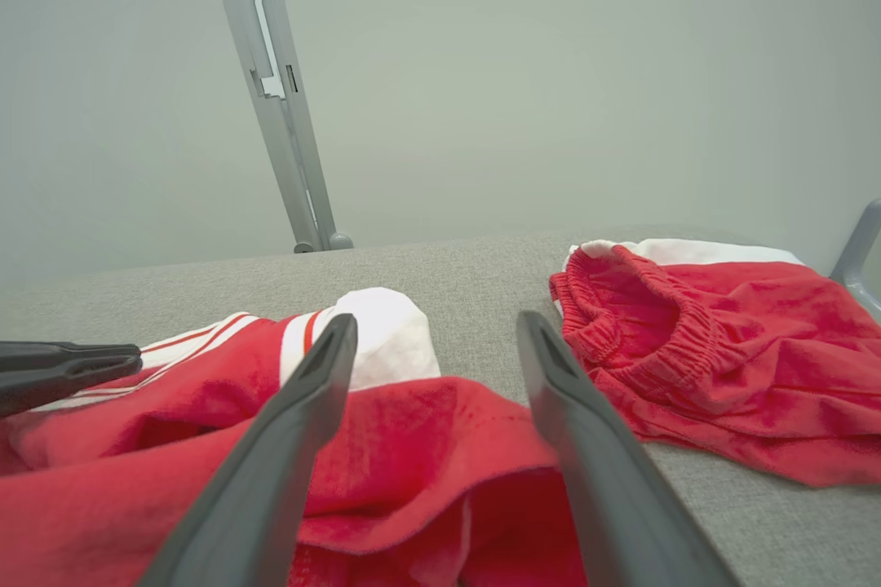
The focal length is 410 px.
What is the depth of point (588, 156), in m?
0.634
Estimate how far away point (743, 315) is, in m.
0.183
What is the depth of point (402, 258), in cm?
35.7
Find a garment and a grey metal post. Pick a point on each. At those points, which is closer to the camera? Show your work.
Garment: at (732, 349), depth ≈ 16.3 cm
Grey metal post: at (282, 112), depth ≈ 59.2 cm
Comparison: 16.3 < 59.2
Closer: garment
